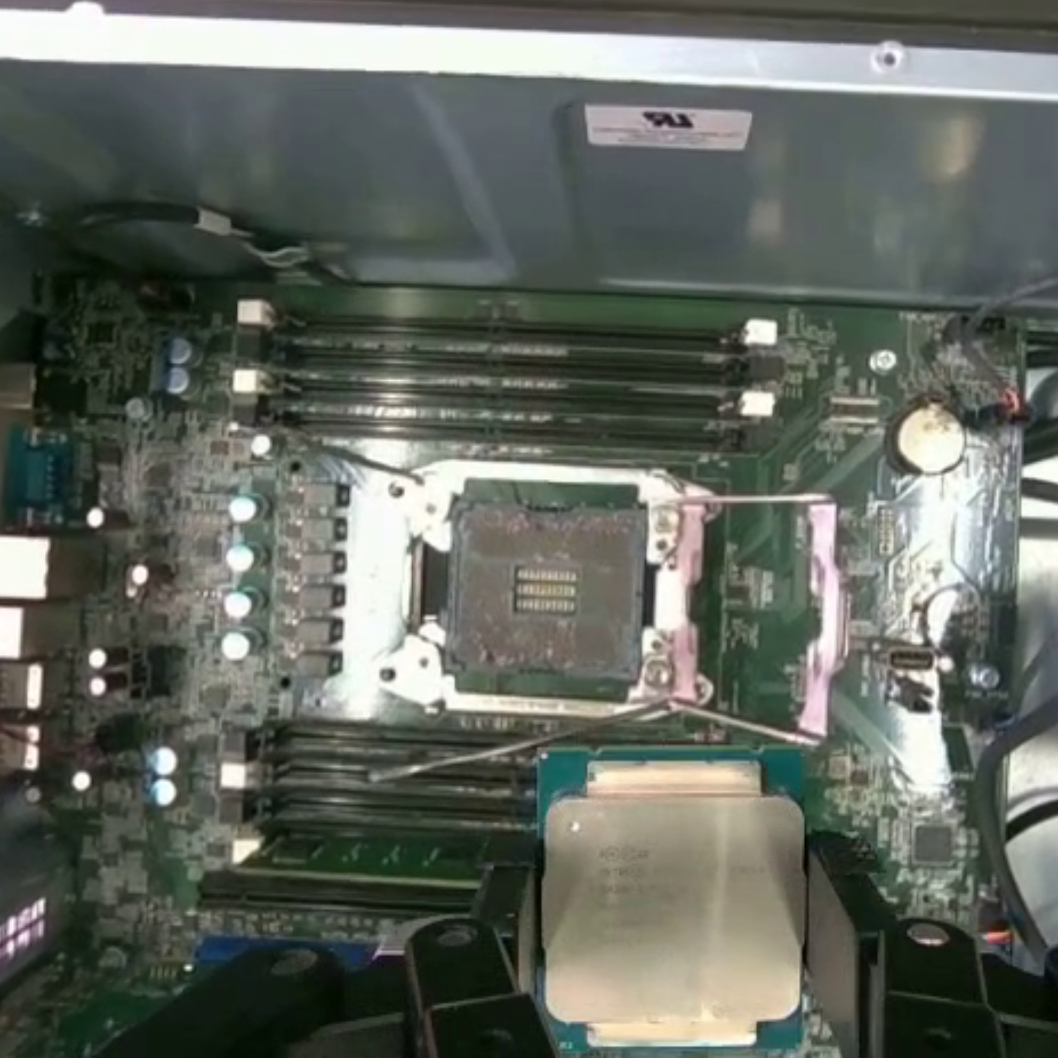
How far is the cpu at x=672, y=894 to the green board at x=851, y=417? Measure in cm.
17.6 centimeters
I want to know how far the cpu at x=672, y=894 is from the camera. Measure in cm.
14.4 centimeters
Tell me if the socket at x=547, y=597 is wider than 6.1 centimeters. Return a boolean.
true
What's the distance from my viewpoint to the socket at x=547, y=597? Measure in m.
0.276 meters
